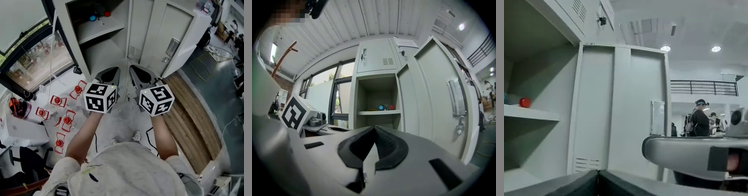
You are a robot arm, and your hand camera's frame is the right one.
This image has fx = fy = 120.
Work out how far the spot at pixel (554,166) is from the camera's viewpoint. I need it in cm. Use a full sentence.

Relative to the camera, the spot at pixel (554,166) sits at a depth of 26.0 cm.

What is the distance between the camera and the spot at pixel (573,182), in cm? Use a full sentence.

Looking through the camera, the spot at pixel (573,182) is about 6.7 cm away.

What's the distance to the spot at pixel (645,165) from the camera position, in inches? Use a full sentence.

The range from the camera to the spot at pixel (645,165) is 11.5 in.

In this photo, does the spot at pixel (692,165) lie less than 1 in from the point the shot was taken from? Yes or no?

No.

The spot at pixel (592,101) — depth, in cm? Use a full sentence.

In this image, the depth of the spot at pixel (592,101) is roughly 29.9 cm.

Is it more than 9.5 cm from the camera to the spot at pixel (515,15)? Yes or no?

Yes.

